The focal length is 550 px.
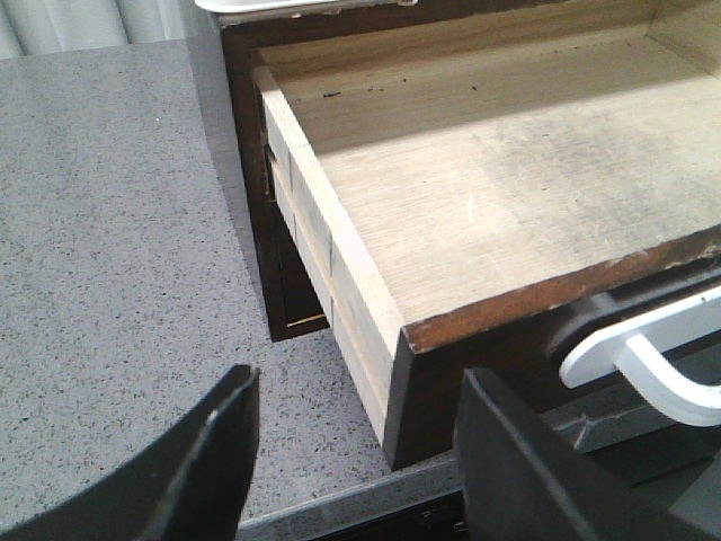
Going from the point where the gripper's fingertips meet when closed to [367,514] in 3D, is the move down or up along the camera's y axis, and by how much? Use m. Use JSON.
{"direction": "down", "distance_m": 0.121}

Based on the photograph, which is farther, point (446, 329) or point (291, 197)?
point (291, 197)

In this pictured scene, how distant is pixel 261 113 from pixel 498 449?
206 millimetres

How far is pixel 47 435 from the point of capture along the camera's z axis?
12.78 inches

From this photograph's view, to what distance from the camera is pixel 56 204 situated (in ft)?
1.568

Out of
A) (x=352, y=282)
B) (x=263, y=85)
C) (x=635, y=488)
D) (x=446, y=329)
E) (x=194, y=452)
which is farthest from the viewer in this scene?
(x=635, y=488)

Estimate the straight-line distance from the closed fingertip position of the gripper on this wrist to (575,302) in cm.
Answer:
7.7

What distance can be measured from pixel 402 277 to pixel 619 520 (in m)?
0.192

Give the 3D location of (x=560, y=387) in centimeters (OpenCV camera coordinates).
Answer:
(7.0, 4.9, 19.7)

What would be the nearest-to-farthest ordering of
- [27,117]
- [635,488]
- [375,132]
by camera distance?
[375,132] < [635,488] < [27,117]

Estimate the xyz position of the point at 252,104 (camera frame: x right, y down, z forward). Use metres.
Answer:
(-0.050, -0.066, 0.257)

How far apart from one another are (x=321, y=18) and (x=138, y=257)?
0.267 m

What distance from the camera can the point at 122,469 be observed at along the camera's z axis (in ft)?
0.244

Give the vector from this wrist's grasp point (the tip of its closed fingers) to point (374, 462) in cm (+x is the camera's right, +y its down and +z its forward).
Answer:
(0.8, 8.8, 19.9)

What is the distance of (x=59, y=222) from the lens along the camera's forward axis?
1.512ft

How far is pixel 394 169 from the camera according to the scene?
0.304 m

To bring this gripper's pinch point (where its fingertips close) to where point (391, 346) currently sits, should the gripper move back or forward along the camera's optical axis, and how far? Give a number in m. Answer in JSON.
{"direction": "forward", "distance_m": 0.049}

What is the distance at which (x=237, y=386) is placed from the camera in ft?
0.324

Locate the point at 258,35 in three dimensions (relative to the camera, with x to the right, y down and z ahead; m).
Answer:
(-0.044, -0.091, 0.238)

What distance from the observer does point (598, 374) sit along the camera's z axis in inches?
7.48

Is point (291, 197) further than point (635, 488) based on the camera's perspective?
No

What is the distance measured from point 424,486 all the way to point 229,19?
10.50 inches

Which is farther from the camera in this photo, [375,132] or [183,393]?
[183,393]

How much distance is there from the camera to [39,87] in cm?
62.7

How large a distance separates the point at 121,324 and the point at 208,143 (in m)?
0.191

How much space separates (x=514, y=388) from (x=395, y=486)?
16.1 centimetres

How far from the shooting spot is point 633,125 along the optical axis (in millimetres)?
344
